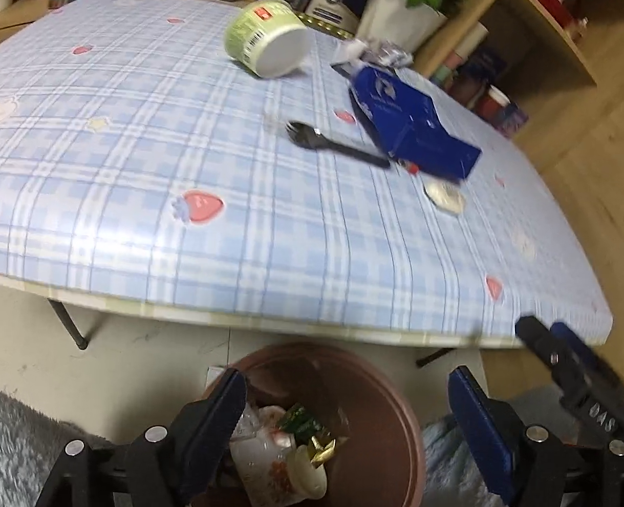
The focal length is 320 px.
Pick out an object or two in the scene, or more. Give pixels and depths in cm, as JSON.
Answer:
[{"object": "green wrapper", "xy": [302, 419], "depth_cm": 45.3}, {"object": "floral paper cup", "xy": [271, 478], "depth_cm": 38.3}, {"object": "gold foil scrap", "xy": [323, 450], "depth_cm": 42.6}, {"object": "brown bin", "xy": [399, 499], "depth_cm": 26.9}]

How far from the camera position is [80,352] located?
1.590 ft

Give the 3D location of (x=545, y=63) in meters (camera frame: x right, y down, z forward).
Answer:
(0.724, -0.654, 0.669)

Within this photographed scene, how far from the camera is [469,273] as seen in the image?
0.823 feet

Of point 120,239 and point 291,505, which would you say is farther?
point 291,505

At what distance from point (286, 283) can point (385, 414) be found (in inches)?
10.03

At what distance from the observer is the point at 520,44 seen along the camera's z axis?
0.72 meters

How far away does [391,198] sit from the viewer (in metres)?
0.26

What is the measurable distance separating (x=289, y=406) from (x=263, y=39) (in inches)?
19.84

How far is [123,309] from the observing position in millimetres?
155

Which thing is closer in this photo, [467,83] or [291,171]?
[291,171]

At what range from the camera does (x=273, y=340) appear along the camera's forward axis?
67.6 centimetres

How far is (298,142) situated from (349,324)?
14.9 centimetres

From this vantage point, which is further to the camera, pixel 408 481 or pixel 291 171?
pixel 408 481

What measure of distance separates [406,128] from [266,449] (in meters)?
0.46

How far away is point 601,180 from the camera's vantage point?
58.8 cm

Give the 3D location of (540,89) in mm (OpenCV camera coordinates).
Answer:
(691, -548, 698)

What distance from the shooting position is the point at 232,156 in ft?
0.69
